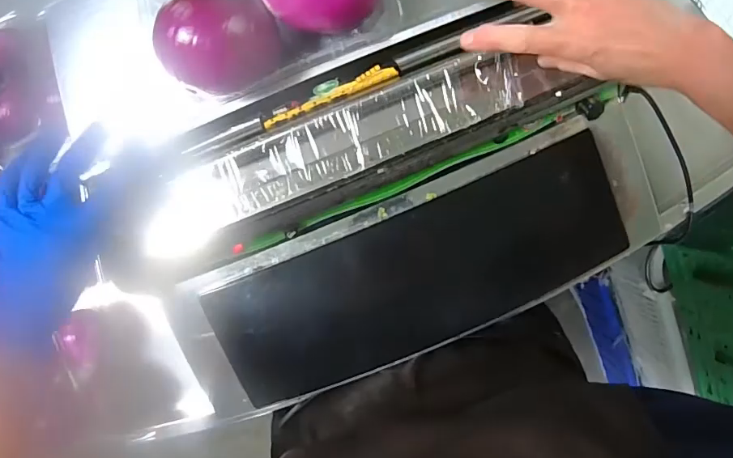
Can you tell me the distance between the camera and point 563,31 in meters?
0.29

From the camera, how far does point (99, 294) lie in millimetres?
530

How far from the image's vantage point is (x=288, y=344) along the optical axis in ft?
1.46

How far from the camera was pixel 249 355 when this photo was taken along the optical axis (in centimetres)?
44.5

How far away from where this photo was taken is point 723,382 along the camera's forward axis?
0.68 m

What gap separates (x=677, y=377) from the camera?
82.9 cm

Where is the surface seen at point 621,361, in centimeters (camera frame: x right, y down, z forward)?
(61.9, 35.1, 109.0)

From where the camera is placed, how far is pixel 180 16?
0.29 m

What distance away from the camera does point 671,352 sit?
32.25 inches

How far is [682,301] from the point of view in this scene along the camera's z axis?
0.74m

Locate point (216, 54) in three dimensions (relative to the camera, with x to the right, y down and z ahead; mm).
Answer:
(-97, -109, 294)
